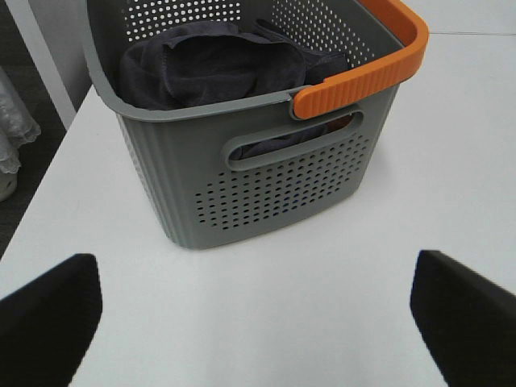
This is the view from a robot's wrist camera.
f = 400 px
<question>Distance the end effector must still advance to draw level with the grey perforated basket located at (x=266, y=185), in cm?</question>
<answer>22.2</answer>
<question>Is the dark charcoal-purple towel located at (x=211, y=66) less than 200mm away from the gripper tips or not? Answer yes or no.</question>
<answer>No.</answer>
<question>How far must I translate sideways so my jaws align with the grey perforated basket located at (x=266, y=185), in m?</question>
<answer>right by 0.012</answer>
